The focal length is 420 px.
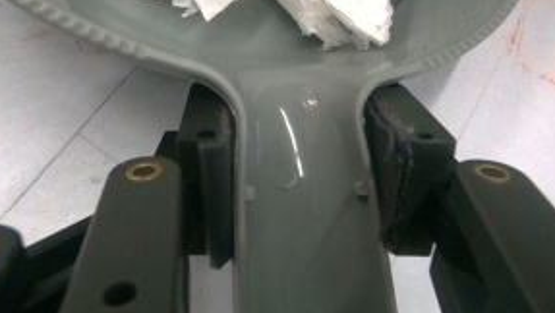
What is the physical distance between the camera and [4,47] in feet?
0.347

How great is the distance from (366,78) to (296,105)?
1.8 centimetres

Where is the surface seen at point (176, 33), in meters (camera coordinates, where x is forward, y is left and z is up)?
(0.106, 0.026, 0.031)

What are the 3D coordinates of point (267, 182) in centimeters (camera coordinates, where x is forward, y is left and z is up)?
(8.4, 0.2, -0.5)

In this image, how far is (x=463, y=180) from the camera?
0.242 ft

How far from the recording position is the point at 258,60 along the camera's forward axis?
108 millimetres

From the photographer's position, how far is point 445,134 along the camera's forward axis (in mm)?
77

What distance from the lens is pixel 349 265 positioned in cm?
7.8

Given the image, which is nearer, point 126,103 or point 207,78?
point 207,78

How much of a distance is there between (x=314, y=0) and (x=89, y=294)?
7.9 centimetres

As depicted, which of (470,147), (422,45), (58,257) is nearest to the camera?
(58,257)

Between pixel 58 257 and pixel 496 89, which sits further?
pixel 496 89

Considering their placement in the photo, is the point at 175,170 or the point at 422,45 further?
the point at 422,45

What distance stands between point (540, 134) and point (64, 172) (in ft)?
0.500

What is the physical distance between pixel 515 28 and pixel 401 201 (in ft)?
0.370

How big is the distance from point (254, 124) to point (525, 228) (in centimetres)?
5.2

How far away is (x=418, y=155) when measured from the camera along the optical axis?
0.244 feet

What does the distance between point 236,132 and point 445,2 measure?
0.069m

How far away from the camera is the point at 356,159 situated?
0.086 m

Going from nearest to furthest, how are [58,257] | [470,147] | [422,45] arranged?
[58,257] < [422,45] < [470,147]

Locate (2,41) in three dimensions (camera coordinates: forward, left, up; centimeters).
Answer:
(10.6, 7.1, 3.0)

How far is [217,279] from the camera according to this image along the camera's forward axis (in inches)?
4.36

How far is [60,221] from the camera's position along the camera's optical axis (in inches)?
4.04
